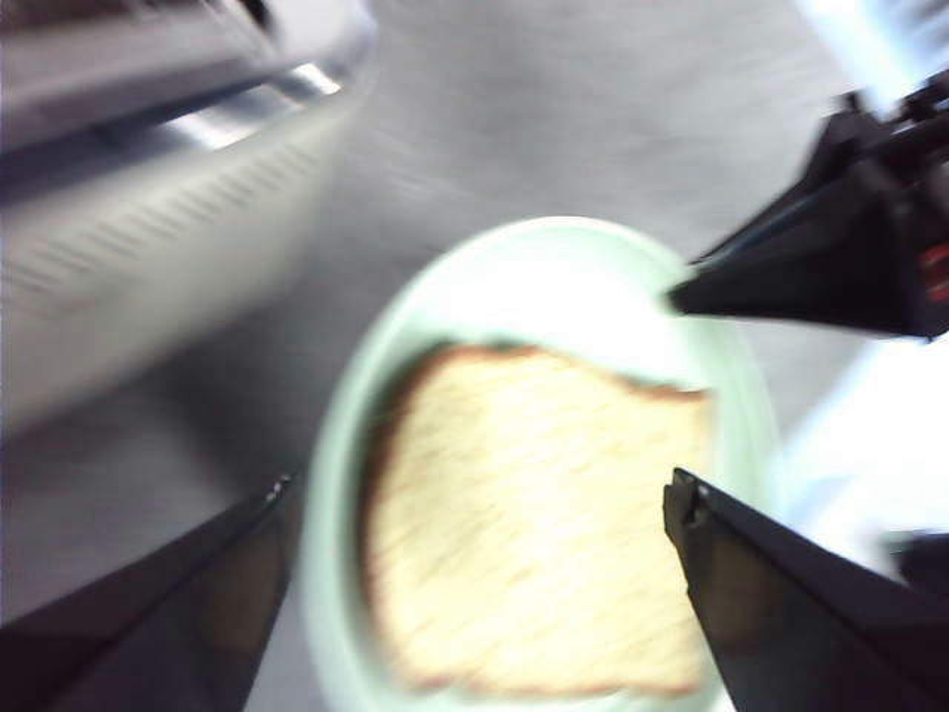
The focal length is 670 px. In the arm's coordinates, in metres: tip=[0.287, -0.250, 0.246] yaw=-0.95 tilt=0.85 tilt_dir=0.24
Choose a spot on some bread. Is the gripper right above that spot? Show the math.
Bread: pixel (522, 574)
Where the gripper would land: (382, 549)
Gap right in the image ≈ 0.048 m
Gap up in the image ≈ -0.006 m
Image right, in the arm's axes = (cos(yaw), sin(yaw)) = (cos(-0.95), sin(-0.95)) = (0.582, -0.813)
Image up, in the arm's axes = (-sin(yaw), cos(yaw)) = (0.813, 0.582)
Move = gap right * image right + gap up * image up = 0.048 * (0.582, -0.813) + (-0.006) * (0.813, 0.582) = (0.023, -0.043) m
Target = tip + move = (0.287, -0.250) + (0.023, -0.043) = (0.310, -0.293) m
Distance to move = sqrt(0.023^2 + (-0.043)^2) = 0.049 m
Lined up (within 0.02 m)? 0.049 >= 0.02, so no
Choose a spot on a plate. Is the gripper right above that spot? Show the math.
Plate: pixel (571, 285)
Where the gripper would land: (382, 549)
Gap right in the image ≈ 0.065 m
Gap up in the image ≈ 0.099 m
Image right, in the arm's axes = (cos(yaw), sin(yaw)) = (cos(-0.95), sin(-0.95)) = (0.582, -0.813)
Image up, in the arm's axes = (-sin(yaw), cos(yaw)) = (0.813, 0.582)
Move = gap right * image right + gap up * image up = 0.065 * (0.582, -0.813) + 0.099 * (0.813, 0.582) = (0.118, 0.005) m
Target = tip + move = (0.287, -0.250) + (0.118, 0.005) = (0.405, -0.245) m
Distance to move = sqrt(0.118^2 + 0.005^2) = 0.118 m
Lined up (within 0.02 m)? 0.118 >= 0.02, so no
